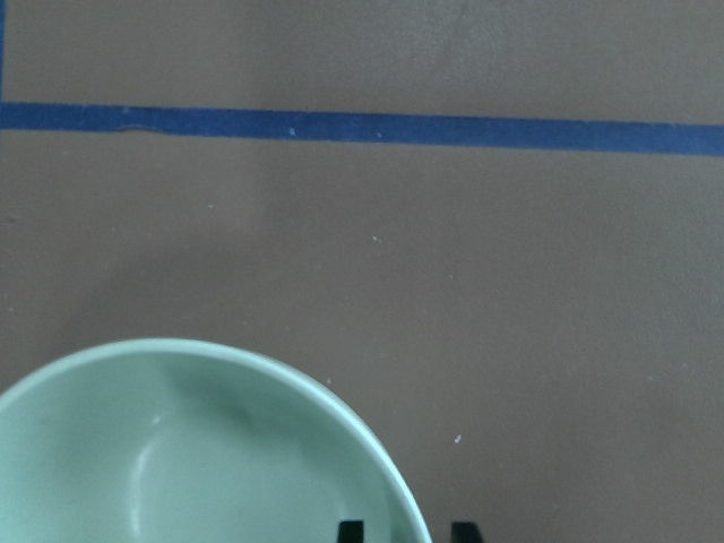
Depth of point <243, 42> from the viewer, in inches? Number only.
7.2
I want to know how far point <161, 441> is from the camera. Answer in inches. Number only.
6.9
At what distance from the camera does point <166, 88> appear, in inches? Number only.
7.2
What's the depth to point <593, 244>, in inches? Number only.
6.8
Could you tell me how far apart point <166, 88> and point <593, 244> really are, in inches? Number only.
6.1
